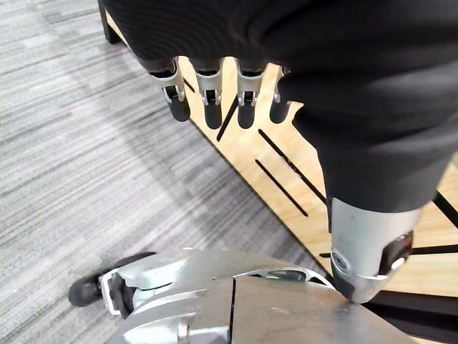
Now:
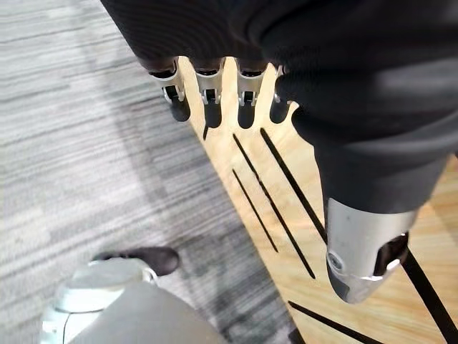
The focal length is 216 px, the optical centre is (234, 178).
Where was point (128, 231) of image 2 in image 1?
[170, 236]
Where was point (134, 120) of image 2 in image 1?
[143, 135]
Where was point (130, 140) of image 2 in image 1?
[145, 155]
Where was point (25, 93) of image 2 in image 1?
[27, 129]
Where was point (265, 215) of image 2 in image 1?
[294, 188]
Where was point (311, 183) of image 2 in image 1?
hidden
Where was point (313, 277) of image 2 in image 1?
hidden
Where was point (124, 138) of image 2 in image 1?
[140, 154]
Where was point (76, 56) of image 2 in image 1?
[67, 83]
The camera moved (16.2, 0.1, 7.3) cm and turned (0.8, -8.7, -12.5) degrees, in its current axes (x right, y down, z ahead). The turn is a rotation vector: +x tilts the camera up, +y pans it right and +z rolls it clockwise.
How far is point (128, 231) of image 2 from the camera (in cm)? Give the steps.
In image 1: (170, 236)
Lens distortion: small
Corrected for the turn = (170, 236) rotated by (-0.8, 8.7, 12.5) degrees = (193, 226)
Disparity in x = 193 - 128 = 65 px
Pixels from centre = 193 - 234 = -41 px
Depth = (focal length * move right - pixels from centre * move ahead) / disparity = (216 * 16.2 - (-41) * 7.3) / 65 = (3499.2 - (-299.3)) / 65 = 3798.5 / 65 = 58.4 cm
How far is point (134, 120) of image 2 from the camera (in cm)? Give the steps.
In image 1: (143, 135)
Lens distortion: small
Corrected for the turn = (143, 135) rotated by (-0.8, 8.7, 12.5) degrees = (190, 126)
Disparity in x = 190 - 134 = 56 px
Pixels from centre = 190 - 234 = -44 px
Depth = (focal length * move right - pixels from centre * move ahead) / disparity = (216 * 16.2 - (-44) * 7.3) / 56 = (3499.2 - (-321.2)) / 56 = 3820.4 / 56 = 68.2 cm
